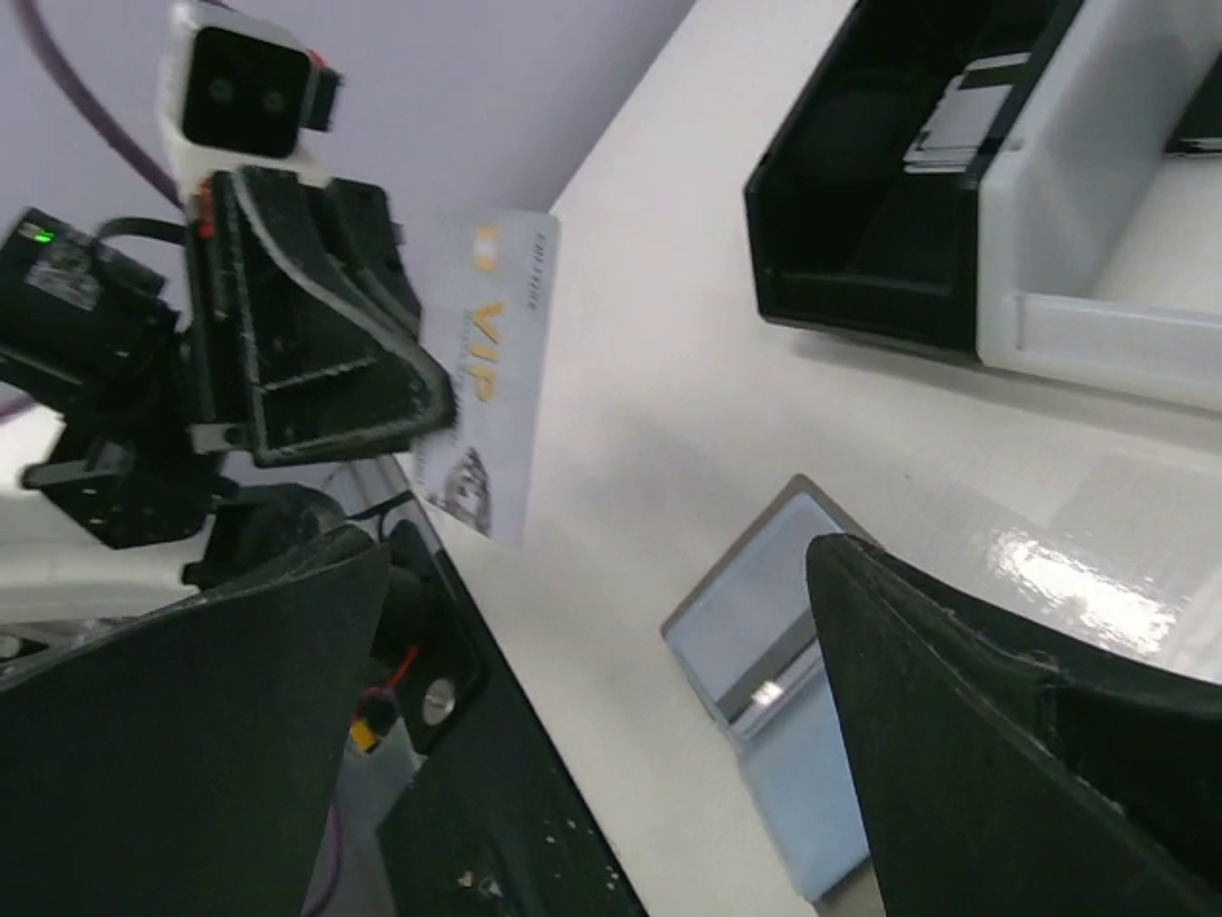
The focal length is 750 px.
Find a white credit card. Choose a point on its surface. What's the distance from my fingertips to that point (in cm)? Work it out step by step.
Where the fingertips would meet: pixel (593, 546), depth ≈ 14.9 cm
White credit card: pixel (485, 277), depth ≈ 19.6 cm
Ahead = object depth - fingertip depth = 19.6 - 14.9 = 4.7 cm
Right of the fingertips ≈ -2.9 cm
Down from the fingertips ≈ -6.4 cm
Straight-line distance = sqrt(ahead^2 + right^2 + down^2) = sqrt(4.7^2 + (-2.9)^2 + (-6.4)^2) = 8.5 cm
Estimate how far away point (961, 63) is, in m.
0.377
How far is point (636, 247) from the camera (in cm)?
54.8
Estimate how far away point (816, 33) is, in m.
0.508
